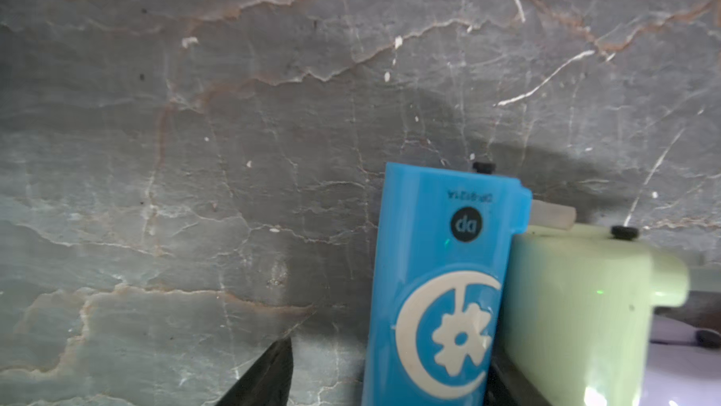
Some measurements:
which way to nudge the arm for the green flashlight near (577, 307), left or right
right
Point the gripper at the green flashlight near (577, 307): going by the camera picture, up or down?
up
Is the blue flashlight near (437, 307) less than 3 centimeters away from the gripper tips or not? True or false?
false
